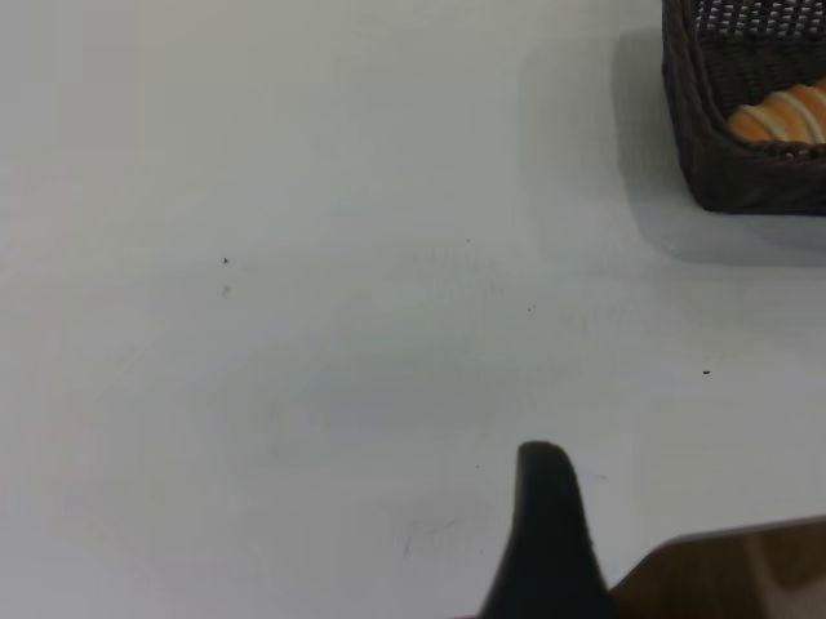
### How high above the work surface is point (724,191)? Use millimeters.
34

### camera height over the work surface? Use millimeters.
424

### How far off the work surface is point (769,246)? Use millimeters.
0

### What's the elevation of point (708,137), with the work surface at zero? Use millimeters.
90

